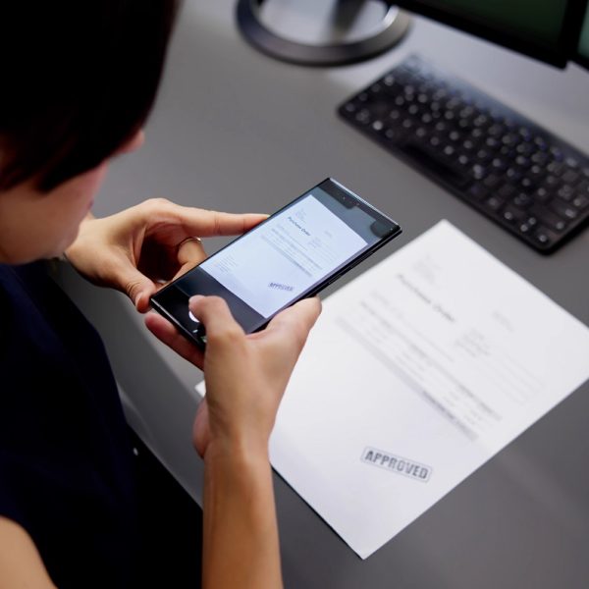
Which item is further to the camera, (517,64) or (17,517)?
(517,64)

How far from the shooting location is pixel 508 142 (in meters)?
0.92

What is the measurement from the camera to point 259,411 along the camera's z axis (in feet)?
1.98

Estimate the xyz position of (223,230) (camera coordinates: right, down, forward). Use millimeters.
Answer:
(-64, -58, 750)

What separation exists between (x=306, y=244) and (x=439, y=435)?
0.66 feet

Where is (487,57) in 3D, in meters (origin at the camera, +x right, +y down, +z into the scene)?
(0.24, -0.29, 1.03)

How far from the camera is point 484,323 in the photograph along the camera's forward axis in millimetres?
796

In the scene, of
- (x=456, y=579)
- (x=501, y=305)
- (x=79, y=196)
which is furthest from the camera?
(x=501, y=305)

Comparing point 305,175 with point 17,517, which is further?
point 305,175

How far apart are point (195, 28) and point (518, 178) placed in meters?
0.47

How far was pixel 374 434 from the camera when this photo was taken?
2.39ft

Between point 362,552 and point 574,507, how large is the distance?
0.60 feet

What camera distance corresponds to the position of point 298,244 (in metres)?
0.71

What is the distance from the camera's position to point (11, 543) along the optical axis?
1.82 ft

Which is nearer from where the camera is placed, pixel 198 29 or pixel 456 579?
pixel 456 579

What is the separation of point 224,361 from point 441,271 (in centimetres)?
32

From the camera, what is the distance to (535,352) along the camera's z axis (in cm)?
78

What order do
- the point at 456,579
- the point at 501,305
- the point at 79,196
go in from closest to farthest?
1. the point at 79,196
2. the point at 456,579
3. the point at 501,305

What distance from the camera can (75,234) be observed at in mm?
585

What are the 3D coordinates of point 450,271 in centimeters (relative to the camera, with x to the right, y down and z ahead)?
(16, -2, 84)

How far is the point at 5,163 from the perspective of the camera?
47 cm

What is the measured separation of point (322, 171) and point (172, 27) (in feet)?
1.48

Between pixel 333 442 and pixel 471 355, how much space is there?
0.16 m
